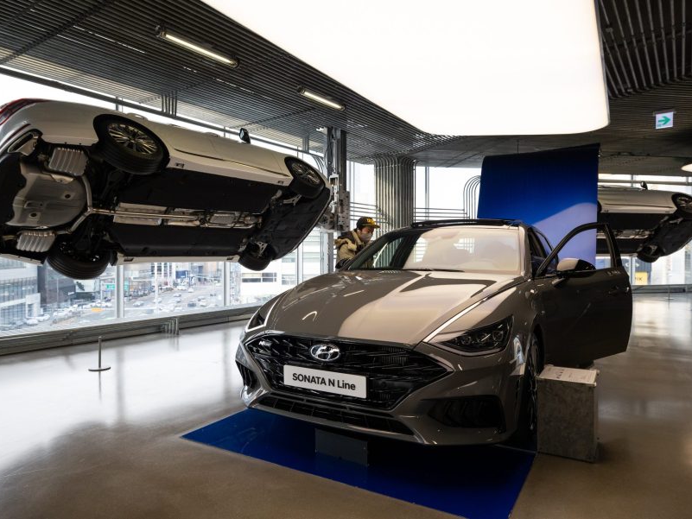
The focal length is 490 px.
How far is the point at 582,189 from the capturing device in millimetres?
7232

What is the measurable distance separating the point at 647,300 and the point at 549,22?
10276 mm

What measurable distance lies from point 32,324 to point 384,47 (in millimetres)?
5208

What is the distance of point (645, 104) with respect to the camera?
8004mm

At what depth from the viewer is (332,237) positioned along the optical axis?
1021 cm

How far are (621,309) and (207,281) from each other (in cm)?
661

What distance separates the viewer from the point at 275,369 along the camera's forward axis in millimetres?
2507

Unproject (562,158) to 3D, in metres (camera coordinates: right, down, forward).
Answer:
(3.26, -1.52, 7.45)

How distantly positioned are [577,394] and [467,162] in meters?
10.8

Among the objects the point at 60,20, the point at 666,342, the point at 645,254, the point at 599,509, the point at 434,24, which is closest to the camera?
the point at 599,509

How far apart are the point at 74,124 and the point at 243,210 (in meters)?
1.73

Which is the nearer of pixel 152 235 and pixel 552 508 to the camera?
pixel 552 508

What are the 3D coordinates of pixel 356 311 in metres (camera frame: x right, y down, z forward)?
(0.05, 0.26, 2.46)

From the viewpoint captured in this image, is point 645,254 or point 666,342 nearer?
point 666,342

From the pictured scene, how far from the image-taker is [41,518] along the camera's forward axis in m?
2.04

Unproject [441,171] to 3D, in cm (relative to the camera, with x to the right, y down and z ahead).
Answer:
(259, -239, 1341)

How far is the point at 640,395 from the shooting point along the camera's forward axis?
3.86 metres

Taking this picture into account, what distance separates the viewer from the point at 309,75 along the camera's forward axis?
6422mm

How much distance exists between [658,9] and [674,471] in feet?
15.0

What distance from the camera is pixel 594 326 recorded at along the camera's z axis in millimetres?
3558

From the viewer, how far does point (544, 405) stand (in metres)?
2.64

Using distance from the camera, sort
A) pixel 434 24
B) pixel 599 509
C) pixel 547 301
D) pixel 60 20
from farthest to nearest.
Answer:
pixel 60 20, pixel 434 24, pixel 547 301, pixel 599 509

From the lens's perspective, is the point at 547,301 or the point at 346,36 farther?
the point at 346,36
